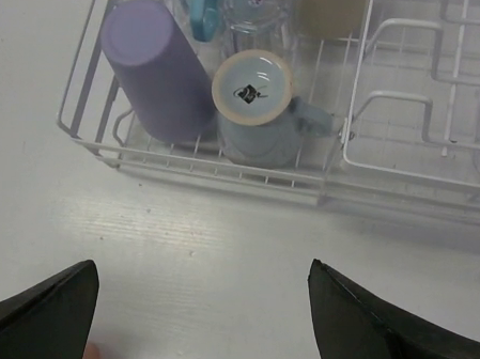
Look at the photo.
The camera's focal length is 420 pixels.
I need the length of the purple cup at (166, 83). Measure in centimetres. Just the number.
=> 14.4
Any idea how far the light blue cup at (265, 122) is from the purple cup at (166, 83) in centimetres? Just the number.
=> 8.9
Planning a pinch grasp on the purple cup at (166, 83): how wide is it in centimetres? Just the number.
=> 6.8
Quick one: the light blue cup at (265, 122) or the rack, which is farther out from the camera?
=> rack
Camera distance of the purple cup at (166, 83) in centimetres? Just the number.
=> 34.5
